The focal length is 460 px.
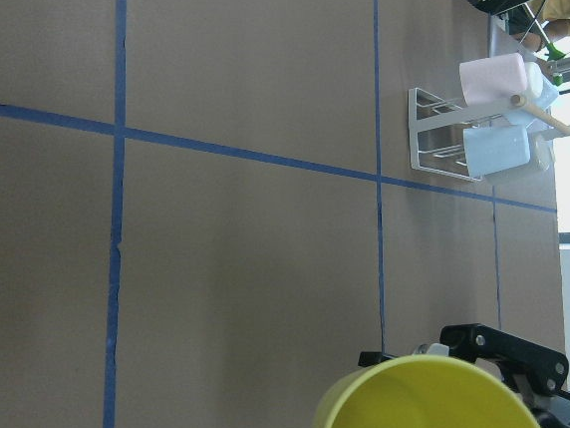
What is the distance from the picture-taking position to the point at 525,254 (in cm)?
105.9

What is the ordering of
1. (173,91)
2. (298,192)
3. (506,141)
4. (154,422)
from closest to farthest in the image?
(154,422) → (173,91) → (298,192) → (506,141)

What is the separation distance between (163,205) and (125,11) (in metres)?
0.183

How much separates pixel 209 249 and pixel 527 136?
20.97 inches

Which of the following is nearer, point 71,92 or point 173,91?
point 71,92

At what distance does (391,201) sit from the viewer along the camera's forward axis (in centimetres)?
70.4

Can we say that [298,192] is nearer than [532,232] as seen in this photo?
Yes

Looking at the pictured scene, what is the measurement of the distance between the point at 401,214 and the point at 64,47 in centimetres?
51.3

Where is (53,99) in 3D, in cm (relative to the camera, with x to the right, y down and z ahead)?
(-19.0, -9.4, 38.1)

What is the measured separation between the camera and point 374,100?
2.268 feet

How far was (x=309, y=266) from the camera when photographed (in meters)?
0.573

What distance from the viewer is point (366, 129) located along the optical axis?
673 millimetres

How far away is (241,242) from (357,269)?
0.664 ft

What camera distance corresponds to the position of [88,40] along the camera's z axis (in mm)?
404

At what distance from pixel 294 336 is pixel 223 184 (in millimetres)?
200

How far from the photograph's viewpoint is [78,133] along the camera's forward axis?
0.393 m

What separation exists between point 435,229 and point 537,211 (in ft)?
1.633

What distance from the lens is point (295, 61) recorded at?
1.906ft

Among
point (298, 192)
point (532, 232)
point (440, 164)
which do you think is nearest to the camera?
point (298, 192)

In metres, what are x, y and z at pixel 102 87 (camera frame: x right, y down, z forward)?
(-0.162, -0.112, 0.410)

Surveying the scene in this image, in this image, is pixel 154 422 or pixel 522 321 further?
pixel 522 321

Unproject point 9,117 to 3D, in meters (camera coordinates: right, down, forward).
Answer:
(-0.213, -0.075, 0.358)

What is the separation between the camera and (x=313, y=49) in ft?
1.989
